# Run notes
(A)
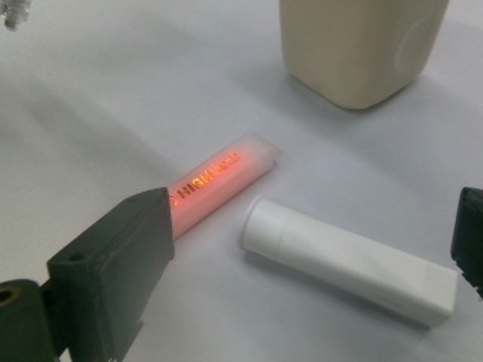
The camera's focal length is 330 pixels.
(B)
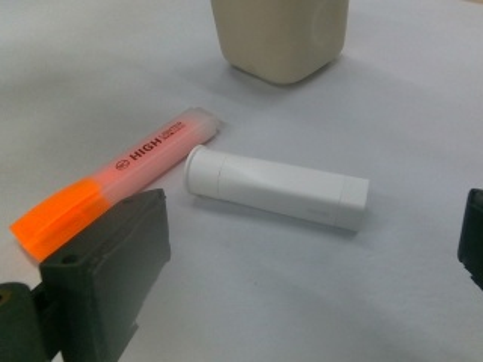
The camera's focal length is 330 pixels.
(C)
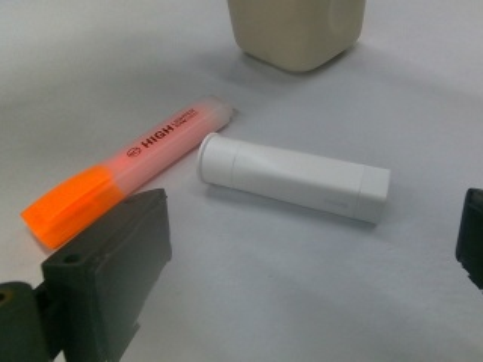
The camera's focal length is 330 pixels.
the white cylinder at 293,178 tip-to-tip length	0.086 m
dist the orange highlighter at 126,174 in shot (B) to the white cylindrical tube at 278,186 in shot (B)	0.083 m
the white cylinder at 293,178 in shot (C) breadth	0.024 m
